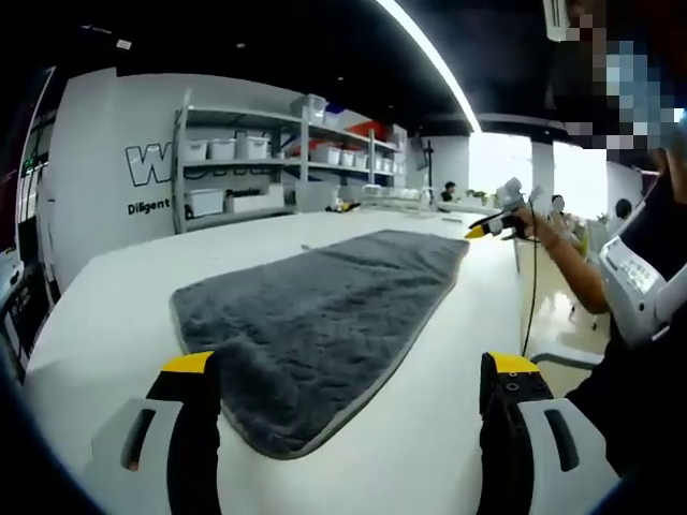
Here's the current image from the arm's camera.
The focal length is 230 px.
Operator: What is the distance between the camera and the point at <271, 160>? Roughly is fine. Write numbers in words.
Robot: two hundred twenty-six centimetres
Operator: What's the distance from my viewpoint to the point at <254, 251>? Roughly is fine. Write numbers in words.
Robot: fifty-six centimetres
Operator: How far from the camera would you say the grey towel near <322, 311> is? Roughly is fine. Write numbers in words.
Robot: twenty-seven centimetres
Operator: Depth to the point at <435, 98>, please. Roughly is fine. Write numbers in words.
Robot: three hundred fifty-nine centimetres
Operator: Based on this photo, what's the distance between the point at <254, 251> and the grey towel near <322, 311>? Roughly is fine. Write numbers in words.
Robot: thirty-six centimetres
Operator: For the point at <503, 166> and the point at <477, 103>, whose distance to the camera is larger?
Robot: the point at <503, 166>
